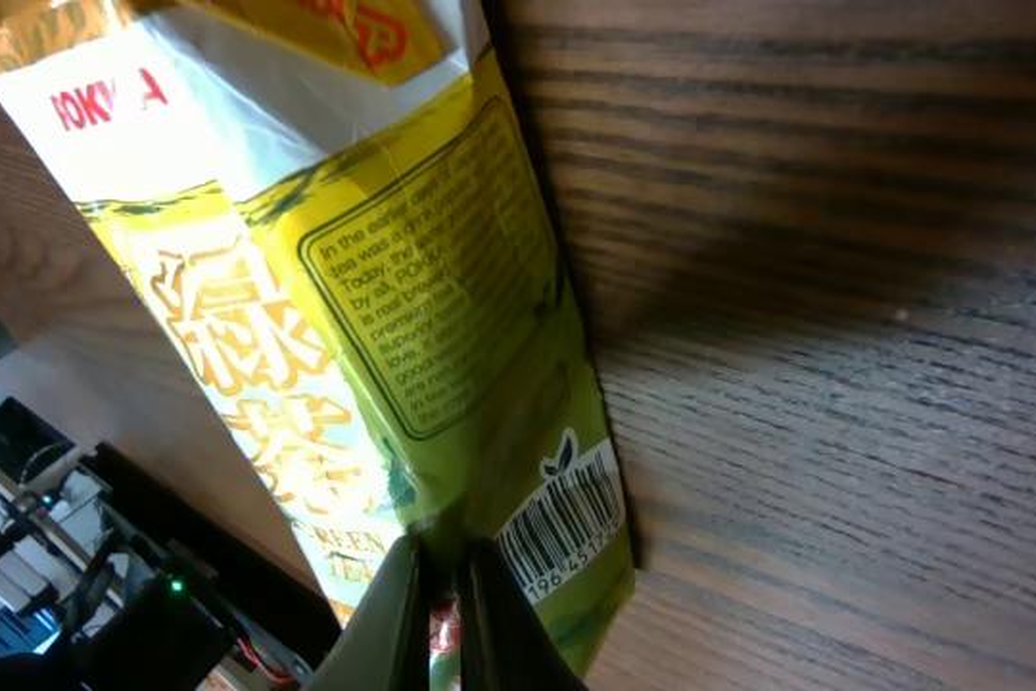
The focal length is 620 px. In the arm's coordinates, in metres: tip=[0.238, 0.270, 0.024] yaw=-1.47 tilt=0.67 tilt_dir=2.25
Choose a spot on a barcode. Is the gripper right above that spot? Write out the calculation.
Barcode: pixel (576, 519)
Where the gripper would land: (443, 571)
Offset right in the picture ~ 0.013 m
Offset up in the picture ~ -0.005 m (as if seen from straight overhead; perspective puts the point's pixel above the landing spot)
Picture right, in the arm's axes = (cos(yaw), sin(yaw)) = (cos(-1.47), sin(-1.47)) = (0.101, -0.995)
Picture up, in the arm's axes = (-sin(yaw), cos(yaw)) = (0.995, 0.101)
Move = offset right * picture right + offset up * picture up = 0.013 * (0.101, -0.995) + (-0.005) * (0.995, 0.101) = (-0.004, -0.013) m
Target = tip + move = (0.238, 0.270) + (-0.004, -0.013) = (0.234, 0.257) m
Distance to move = sqrt((-0.004)**2 + (-0.013)**2) = 0.014 m
Lined up (within 0.02 m)? 0.014 < 0.02, so yes
